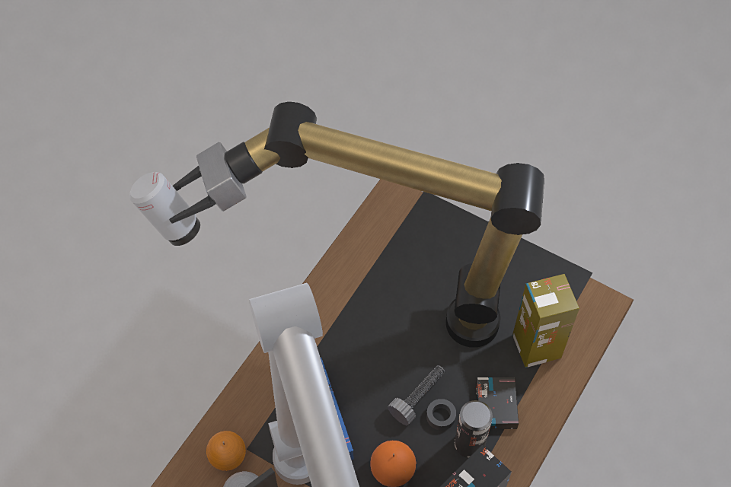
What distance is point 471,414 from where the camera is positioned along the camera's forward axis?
1774mm

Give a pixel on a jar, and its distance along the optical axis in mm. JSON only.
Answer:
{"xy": [164, 208], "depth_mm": 1776}

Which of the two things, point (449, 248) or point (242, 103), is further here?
point (242, 103)

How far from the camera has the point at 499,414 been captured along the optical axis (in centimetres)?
188.8

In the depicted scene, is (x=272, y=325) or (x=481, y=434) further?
(x=481, y=434)

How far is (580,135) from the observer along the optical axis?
335.4cm

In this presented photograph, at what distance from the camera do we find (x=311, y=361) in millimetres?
1229

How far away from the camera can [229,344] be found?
2.99m

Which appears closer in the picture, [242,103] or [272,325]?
[272,325]

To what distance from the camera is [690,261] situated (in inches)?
123.04

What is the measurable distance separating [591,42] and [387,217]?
1.69 metres

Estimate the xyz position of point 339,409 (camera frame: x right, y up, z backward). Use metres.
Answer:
(-0.045, -0.285, -1.875)

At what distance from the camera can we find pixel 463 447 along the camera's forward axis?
6.035ft

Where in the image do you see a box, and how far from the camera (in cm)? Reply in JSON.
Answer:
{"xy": [544, 319], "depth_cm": 180.6}

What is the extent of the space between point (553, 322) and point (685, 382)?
125.9 centimetres

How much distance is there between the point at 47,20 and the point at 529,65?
158.2 centimetres

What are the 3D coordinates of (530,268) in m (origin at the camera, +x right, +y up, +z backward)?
(0.312, -0.048, -2.068)

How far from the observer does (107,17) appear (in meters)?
3.60

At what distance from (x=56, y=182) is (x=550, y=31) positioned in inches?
64.46
